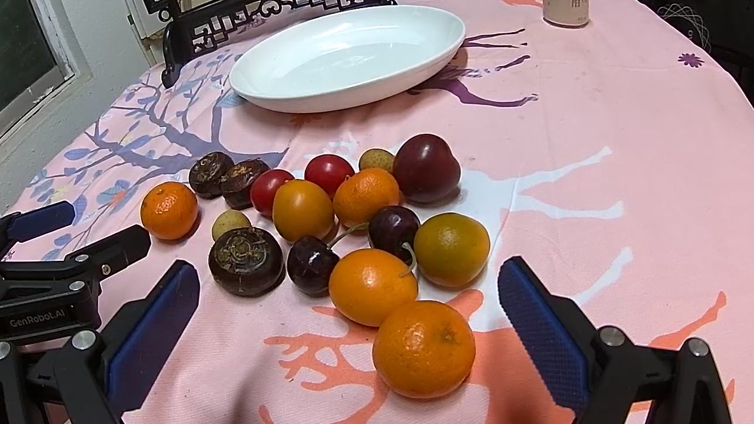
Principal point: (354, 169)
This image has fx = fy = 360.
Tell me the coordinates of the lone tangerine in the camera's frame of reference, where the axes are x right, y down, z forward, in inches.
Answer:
(-4.9, 1.4, 8.8)
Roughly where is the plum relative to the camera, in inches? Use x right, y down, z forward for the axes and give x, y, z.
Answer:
(1.6, 0.2, 7.8)
